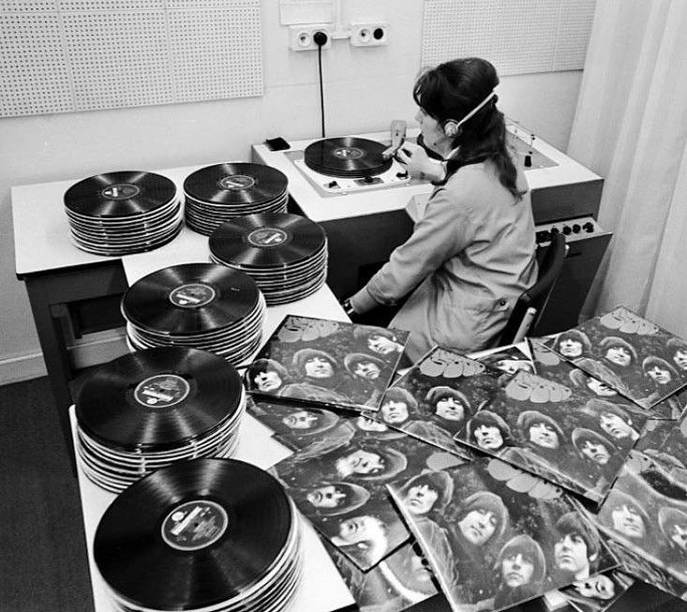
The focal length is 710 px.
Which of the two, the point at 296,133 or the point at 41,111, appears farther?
the point at 296,133

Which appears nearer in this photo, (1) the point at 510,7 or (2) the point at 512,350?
(2) the point at 512,350

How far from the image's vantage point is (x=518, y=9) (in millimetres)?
3045

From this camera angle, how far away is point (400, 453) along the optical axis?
150cm

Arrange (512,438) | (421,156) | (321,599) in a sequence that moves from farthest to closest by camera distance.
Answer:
(421,156), (512,438), (321,599)

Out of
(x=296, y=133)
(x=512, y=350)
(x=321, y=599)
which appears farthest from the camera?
(x=296, y=133)

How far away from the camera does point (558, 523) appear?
135cm

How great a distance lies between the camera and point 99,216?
6.95 feet

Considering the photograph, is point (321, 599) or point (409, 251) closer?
point (321, 599)

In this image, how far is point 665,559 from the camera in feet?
4.24

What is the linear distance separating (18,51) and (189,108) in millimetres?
620

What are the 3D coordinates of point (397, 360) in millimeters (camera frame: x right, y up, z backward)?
(136, -136, -1779)

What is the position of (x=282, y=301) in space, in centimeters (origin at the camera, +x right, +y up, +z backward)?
(-17, 1, -200)

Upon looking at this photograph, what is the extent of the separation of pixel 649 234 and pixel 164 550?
89.2 inches

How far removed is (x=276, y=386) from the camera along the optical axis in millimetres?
1672

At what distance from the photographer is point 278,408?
1.64m

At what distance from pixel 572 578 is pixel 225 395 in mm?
739

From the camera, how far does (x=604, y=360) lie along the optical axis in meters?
1.81

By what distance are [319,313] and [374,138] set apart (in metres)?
1.27

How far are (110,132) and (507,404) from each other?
1.85 meters

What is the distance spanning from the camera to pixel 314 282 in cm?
206

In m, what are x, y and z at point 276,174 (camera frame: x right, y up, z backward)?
(-0.23, 0.45, -2.44)

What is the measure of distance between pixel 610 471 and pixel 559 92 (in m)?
2.37
